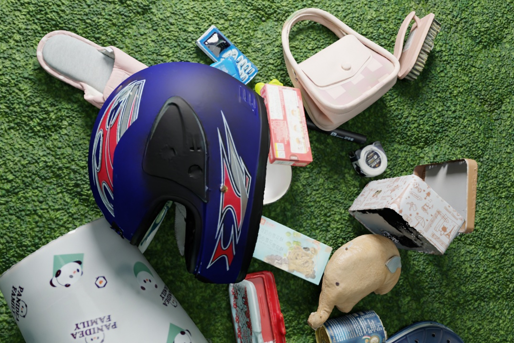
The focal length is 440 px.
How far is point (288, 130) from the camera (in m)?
0.78
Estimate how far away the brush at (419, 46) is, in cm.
91.0
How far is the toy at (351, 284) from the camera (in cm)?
80.0
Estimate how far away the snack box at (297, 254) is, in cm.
80.8
